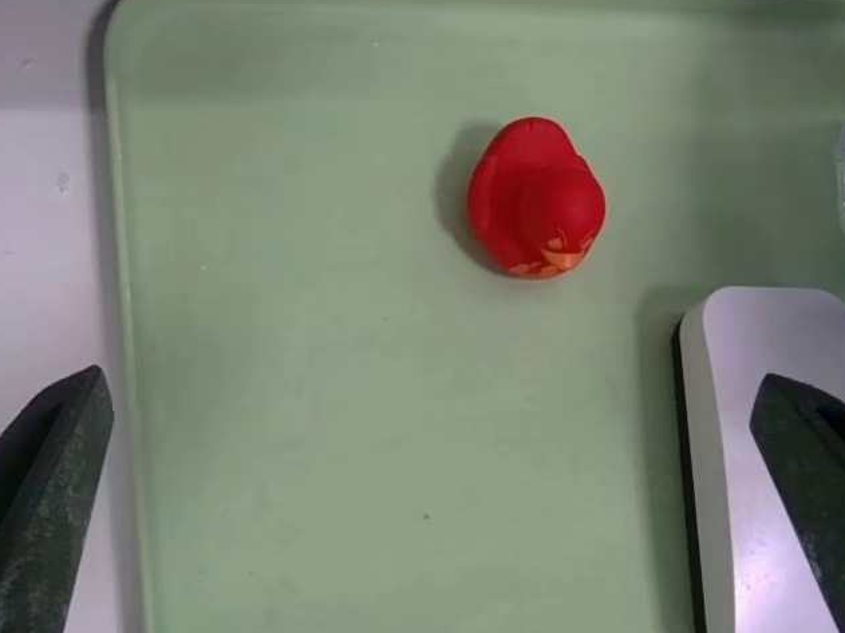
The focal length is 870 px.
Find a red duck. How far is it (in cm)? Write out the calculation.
Pixel: (533, 202)
Edge pixels: (478, 240), (586, 165)
Span in the image = √((586 - 478)² + (240 - 165)²) = 131 px
True span ≈ 4.0 cm
Depth = focal length × true span / span in the image = 870 × 4.0 / 131 = 26.6 cm
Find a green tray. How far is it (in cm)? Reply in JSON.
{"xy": [402, 410], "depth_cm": 27.6}
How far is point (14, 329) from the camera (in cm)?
25.5
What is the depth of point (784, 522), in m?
0.266
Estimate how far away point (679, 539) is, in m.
0.291
